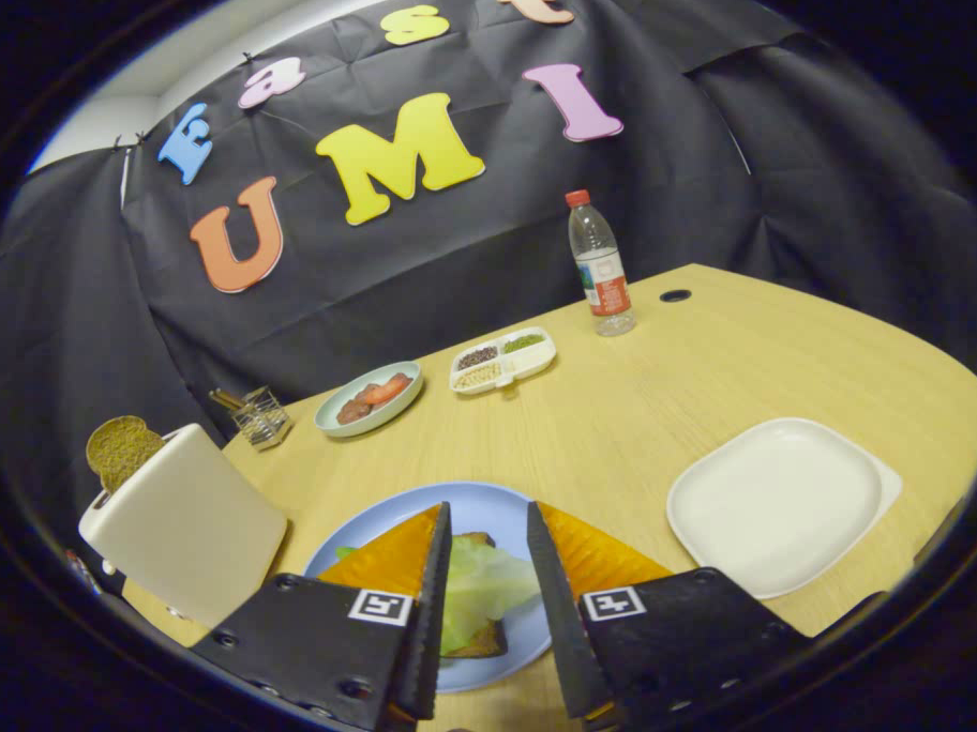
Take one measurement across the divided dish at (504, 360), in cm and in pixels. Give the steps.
Actual size: about 17.0 cm
Edges: (449, 381), (554, 342)
Apparent size = sqrt((554 - 449)^2 + (381 - 342)^2) = 112 px
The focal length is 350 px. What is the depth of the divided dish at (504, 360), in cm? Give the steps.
Depth = focal length * actual size / apparent size = 350 * 17.0 / 112 = 53.1 cm
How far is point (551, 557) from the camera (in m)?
0.096
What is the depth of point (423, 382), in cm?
58.6
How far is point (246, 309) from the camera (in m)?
0.744
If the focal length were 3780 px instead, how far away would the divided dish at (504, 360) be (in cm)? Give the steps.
Depth = focal length * actual size / apparent size = 3780 * 17.0 / 112 = 573.8 cm
